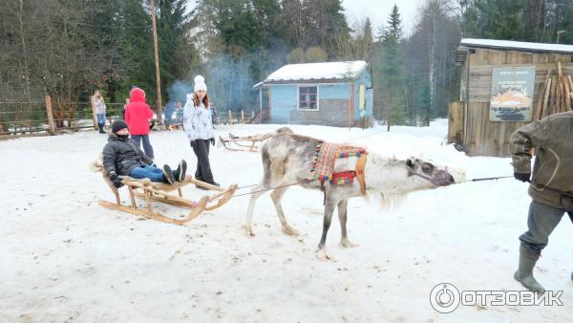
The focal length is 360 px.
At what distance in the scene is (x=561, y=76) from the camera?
8781 millimetres

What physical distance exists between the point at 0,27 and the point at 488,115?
23.0 metres

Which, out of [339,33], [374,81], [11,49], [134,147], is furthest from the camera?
[339,33]

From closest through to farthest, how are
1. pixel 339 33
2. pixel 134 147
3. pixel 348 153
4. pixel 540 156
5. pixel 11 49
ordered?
pixel 540 156, pixel 348 153, pixel 134 147, pixel 11 49, pixel 339 33

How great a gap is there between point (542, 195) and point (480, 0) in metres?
34.3

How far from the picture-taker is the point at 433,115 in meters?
32.9

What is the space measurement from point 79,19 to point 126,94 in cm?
1039

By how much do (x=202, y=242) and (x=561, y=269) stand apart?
12.3ft

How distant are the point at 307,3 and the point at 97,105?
92.2 ft

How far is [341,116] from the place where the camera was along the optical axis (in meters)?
22.2

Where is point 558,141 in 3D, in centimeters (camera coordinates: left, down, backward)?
(-220, -16, -289)

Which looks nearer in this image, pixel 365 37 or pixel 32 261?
pixel 32 261

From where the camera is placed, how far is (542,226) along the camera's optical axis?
3.00 metres

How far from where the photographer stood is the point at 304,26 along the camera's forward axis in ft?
124

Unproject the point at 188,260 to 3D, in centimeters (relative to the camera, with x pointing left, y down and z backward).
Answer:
(100, 101, -365)

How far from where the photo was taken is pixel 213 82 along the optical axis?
2947 cm

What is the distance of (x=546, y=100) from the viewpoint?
8.91m

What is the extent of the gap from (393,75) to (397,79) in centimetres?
38

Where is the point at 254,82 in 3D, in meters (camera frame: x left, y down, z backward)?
(2.94, -7.23, -32.78)

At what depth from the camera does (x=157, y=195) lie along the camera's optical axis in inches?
219

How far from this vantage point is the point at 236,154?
10.9 meters

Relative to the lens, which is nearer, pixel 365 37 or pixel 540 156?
pixel 540 156

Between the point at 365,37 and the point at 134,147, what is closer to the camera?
the point at 134,147
